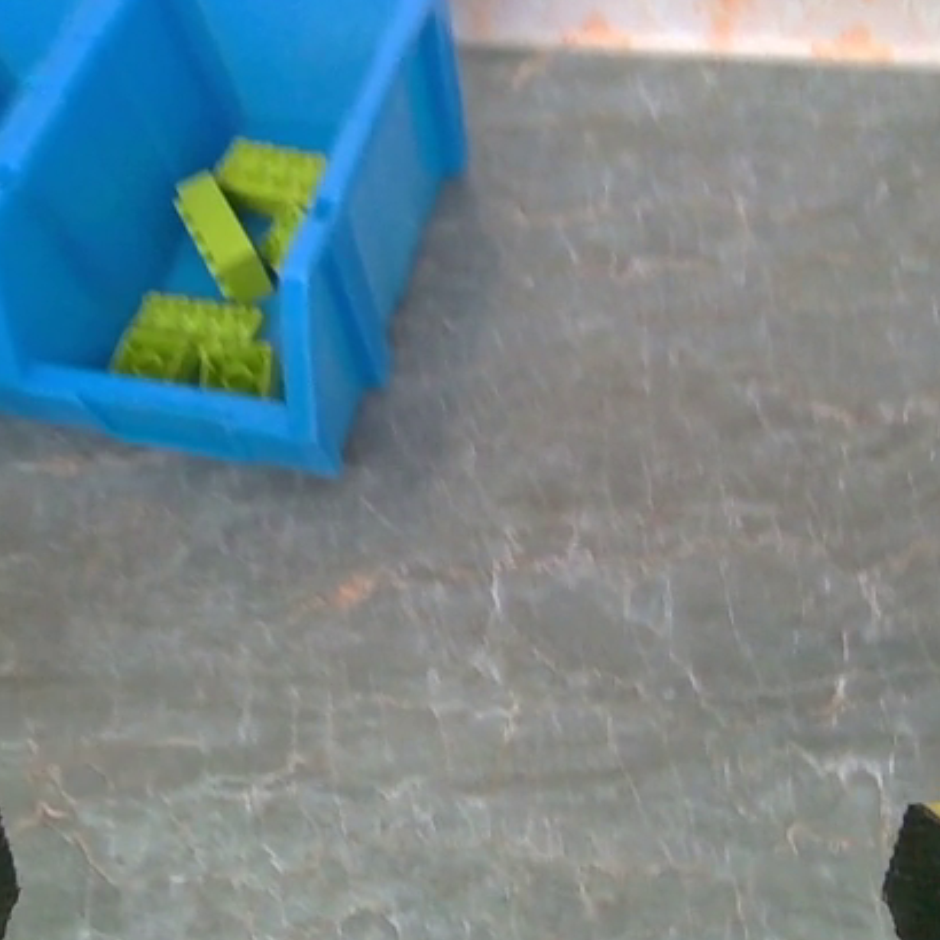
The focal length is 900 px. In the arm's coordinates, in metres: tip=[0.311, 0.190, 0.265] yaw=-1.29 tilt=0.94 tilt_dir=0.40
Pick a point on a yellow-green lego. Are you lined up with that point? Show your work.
Yellow-green lego: pixel (230, 253)
Going straight down, the gripper lands at: (567, 930)
Error right in the picture ≈ -0.139 m
Error up in the picture ≈ 0.296 m
Picture right, in the arm's axes = (cos(yaw), sin(yaw)) = (cos(-1.29), sin(-1.29)) = (0.277, -0.961)
Picture up, in the arm's axes = (-sin(yaw), cos(yaw)) = (0.961, 0.277)
Move = error right × picture right + error up × picture up = -0.139 × (0.277, -0.961) + 0.296 × (0.961, 0.277) = (0.246, 0.216) m
New position = tip + move = (0.311, 0.190) + (0.246, 0.216) = (0.557, 0.406) m
Distance to move = √(0.246² + 0.216²) = 0.327 m
Lined up (within 0.02 m)? 0.327 ≥ 0.02, so no
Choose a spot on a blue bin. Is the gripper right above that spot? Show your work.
Blue bin: pixel (65, 124)
Going straight down, the gripper lands at: (567, 930)
Error right in the picture ≈ -0.189 m
Error up in the picture ≈ 0.313 m
Picture right, in the arm's axes = (cos(yaw), sin(yaw)) = (cos(-1.29), sin(-1.29)) = (0.277, -0.961)
Picture up, in the arm's axes = (-sin(yaw), cos(yaw)) = (0.961, 0.277)
Move = error right × picture right + error up × picture up = -0.189 × (0.277, -0.961) + 0.313 × (0.961, 0.277) = (0.248, 0.268) m
New position = tip + move = (0.311, 0.190) + (0.248, 0.268) = (0.559, 0.458) m
Distance to move = √(0.248² + 0.268²) = 0.365 m
Lined up (within 0.02 m)? 0.365 ≥ 0.02, so no
